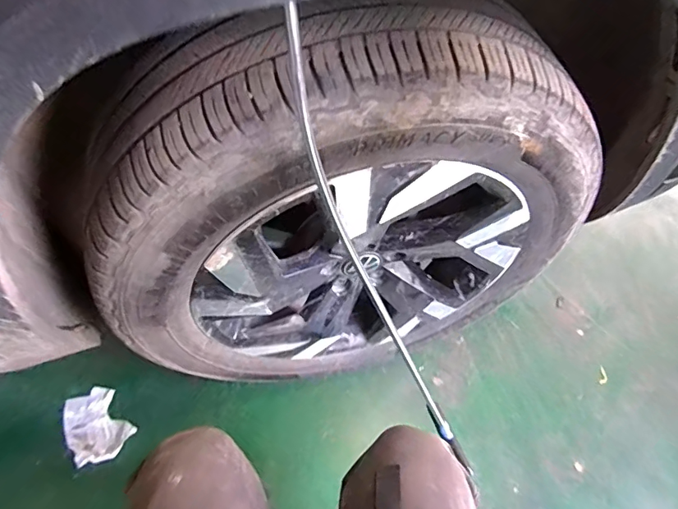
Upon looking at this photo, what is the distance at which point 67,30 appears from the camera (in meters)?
0.304

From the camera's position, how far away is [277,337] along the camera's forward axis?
0.801 meters

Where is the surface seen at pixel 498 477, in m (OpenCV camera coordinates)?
(0.319, 0.445, 0.904)

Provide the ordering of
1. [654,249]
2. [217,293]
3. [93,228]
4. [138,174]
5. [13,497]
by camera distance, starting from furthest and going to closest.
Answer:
[654,249], [13,497], [217,293], [93,228], [138,174]

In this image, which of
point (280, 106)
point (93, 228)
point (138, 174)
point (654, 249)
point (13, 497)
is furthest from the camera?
point (654, 249)

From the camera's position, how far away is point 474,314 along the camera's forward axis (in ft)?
2.981

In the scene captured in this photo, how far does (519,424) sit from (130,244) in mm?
843

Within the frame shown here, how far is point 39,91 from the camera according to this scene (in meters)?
0.332

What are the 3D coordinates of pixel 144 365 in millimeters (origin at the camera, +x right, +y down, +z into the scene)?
(-420, 244, 1042)

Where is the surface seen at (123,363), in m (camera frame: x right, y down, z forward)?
(-0.471, 0.241, 1.054)

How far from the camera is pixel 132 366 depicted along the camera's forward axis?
1.046 m

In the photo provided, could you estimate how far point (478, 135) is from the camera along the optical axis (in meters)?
0.492

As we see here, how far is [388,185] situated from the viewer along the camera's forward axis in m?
0.548

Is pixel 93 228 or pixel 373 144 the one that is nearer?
pixel 373 144

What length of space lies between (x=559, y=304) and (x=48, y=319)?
101.1 centimetres

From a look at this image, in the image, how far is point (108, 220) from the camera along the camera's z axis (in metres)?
0.512

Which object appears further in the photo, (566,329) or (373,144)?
(566,329)

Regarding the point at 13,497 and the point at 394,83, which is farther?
the point at 13,497

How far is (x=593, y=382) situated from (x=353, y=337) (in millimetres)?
554

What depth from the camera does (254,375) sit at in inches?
34.55

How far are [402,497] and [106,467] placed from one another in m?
0.654

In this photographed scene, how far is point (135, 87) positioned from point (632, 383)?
1.082m

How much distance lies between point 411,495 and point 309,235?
0.394m
